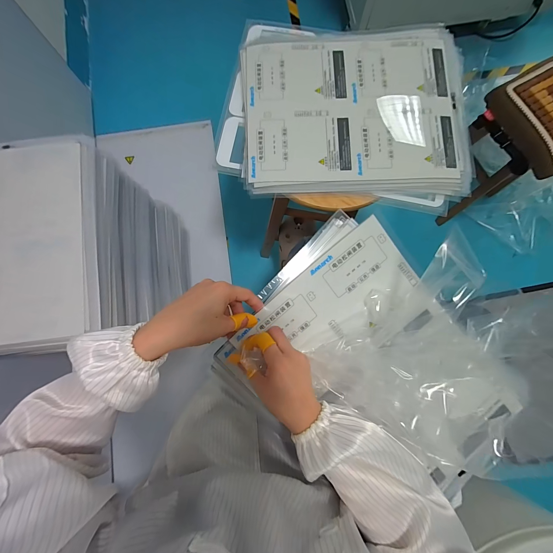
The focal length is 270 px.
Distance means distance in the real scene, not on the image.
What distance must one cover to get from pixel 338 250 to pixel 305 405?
0.692ft

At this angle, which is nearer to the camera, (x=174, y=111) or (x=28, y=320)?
(x=28, y=320)

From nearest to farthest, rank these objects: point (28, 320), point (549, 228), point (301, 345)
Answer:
point (301, 345) → point (28, 320) → point (549, 228)

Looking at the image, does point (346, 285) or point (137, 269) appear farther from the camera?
point (137, 269)

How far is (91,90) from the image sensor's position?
130.5 cm

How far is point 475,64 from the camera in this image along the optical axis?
3.679 ft

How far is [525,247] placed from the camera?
1057mm

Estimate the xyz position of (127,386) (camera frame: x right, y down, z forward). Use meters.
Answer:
(-0.148, 0.110, 0.266)

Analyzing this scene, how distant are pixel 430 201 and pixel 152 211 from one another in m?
0.709

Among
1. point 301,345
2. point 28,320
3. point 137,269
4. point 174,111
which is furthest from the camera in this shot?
point 174,111

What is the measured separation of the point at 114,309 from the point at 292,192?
42.2 cm

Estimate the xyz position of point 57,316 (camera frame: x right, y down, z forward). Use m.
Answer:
(-0.441, 0.081, 0.538)

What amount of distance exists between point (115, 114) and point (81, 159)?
1.276 meters

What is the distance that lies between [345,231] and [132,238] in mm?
522

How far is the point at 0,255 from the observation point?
0.494 meters

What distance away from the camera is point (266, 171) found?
18.11 inches

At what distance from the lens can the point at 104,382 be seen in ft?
0.813

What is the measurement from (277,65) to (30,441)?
64.2 centimetres

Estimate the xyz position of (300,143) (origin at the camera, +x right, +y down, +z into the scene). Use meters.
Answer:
(0.042, -0.232, 0.467)

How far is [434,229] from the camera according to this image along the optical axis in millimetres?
1104

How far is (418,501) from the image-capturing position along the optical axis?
284mm

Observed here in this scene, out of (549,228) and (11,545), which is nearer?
(11,545)

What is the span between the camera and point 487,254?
3.560ft
